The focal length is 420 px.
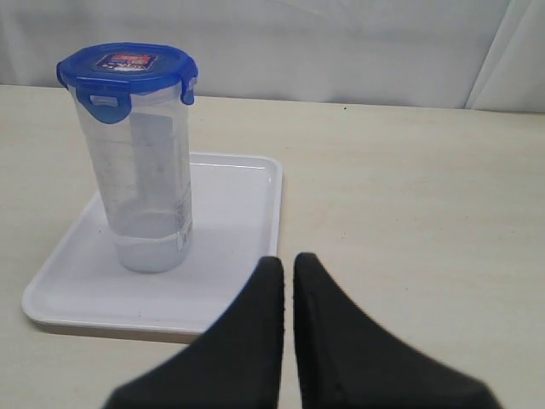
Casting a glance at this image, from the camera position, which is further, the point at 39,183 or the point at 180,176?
the point at 39,183

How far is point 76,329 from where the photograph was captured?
321 millimetres

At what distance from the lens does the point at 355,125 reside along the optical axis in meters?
0.635

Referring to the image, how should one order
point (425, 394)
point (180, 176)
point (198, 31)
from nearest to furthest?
point (425, 394) → point (180, 176) → point (198, 31)

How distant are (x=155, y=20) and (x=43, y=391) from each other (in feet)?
1.757

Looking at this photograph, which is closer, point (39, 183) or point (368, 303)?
point (368, 303)

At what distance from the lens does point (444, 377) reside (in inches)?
2.26

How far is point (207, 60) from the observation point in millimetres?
681

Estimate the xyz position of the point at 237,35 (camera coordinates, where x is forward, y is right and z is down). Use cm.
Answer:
(65.3, -5.3, -23.5)

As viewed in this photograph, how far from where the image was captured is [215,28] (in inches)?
25.54

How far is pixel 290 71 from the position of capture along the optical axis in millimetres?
682

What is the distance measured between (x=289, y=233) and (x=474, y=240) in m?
0.187

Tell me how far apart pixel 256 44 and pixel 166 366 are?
2.122 feet

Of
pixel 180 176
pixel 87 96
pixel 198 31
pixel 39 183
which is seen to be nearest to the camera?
pixel 87 96

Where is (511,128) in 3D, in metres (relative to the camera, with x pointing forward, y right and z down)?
(0.655, 0.370, -0.091)

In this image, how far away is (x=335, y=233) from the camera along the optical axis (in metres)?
0.424

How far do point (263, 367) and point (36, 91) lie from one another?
0.747 m

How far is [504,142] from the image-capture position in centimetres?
61.2

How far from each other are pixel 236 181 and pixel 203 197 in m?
0.049

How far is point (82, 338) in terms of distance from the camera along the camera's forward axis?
0.315m

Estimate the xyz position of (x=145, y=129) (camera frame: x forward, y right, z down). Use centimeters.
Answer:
(27.9, -8.4, -3.8)

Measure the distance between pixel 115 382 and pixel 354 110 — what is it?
1.736ft
